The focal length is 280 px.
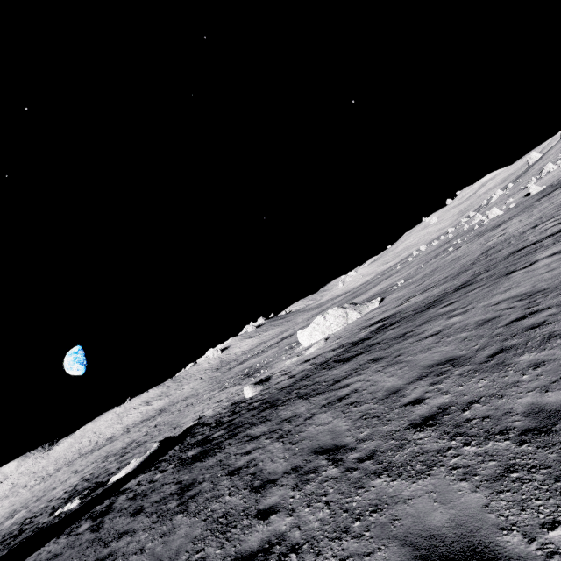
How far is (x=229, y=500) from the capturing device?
6.88 metres

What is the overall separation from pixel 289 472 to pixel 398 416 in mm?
2895

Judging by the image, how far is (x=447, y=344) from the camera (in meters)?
9.16

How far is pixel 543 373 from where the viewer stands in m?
5.12

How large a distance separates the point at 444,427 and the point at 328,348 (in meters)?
16.5

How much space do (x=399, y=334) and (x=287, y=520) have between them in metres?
10.5

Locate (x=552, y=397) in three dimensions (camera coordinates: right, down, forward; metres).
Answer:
(4.34, 1.87, 4.48)

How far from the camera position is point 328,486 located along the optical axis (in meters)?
5.39

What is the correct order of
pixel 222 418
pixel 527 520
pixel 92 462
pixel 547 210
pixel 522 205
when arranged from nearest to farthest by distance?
pixel 527 520, pixel 222 418, pixel 547 210, pixel 522 205, pixel 92 462

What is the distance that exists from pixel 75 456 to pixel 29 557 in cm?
6049

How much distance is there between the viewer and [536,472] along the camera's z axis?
11.3ft

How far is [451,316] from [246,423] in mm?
10288

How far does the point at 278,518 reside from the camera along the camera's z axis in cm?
523

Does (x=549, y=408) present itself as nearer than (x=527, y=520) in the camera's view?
No

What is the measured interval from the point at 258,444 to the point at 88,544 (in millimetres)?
5977

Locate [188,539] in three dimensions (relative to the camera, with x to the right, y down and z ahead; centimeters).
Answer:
(-201, 568, 615)

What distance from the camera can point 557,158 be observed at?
56750 mm

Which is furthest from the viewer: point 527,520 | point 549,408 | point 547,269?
point 547,269

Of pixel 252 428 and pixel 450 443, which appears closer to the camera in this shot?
pixel 450 443

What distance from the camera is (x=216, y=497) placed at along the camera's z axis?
7.45 m

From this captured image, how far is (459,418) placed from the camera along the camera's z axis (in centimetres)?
527

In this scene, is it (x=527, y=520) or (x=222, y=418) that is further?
(x=222, y=418)

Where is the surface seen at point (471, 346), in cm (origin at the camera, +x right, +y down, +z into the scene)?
(545, 189, 802)
